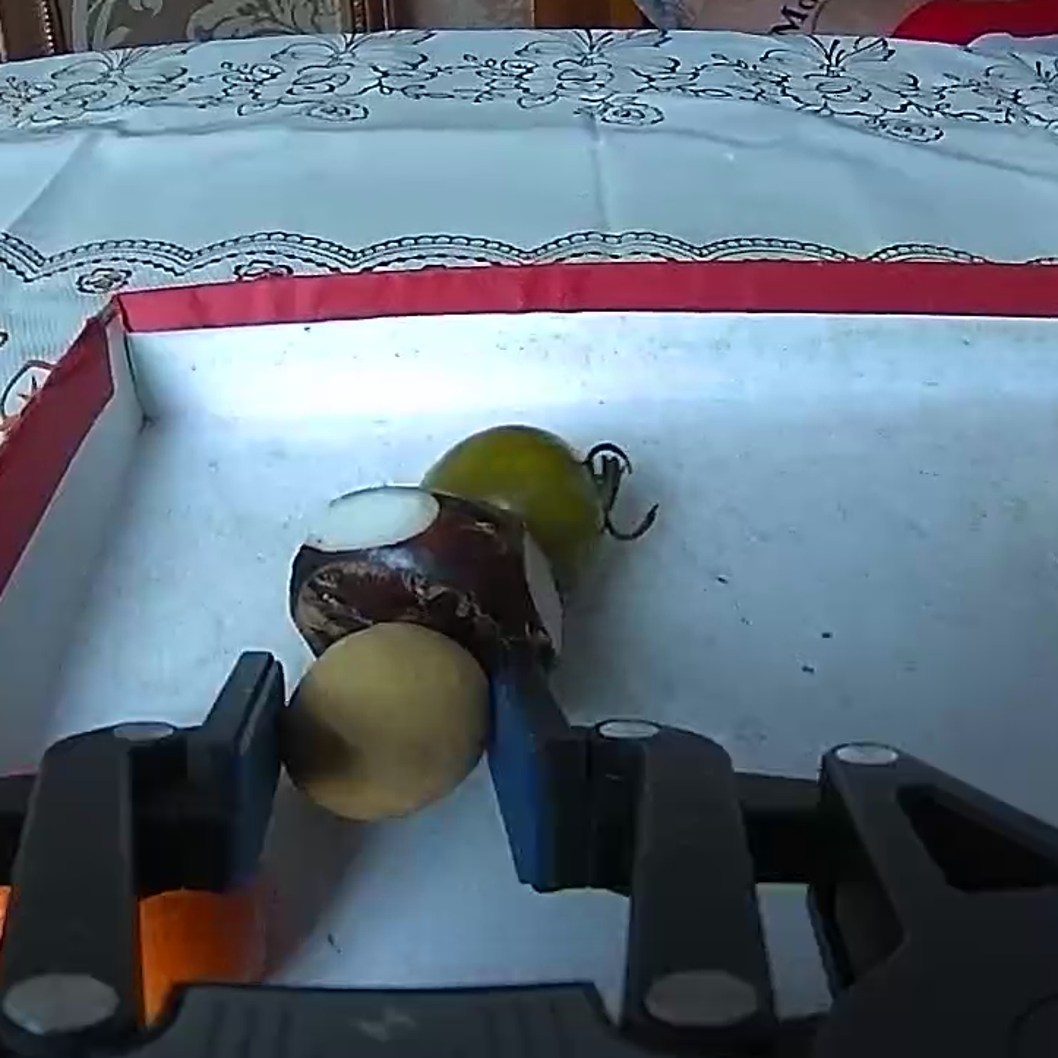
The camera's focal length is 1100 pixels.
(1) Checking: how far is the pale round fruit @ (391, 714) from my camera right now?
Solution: 6 inches
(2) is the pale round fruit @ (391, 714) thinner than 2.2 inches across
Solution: yes
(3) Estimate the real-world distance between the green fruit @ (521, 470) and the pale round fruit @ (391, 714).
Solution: 3 inches
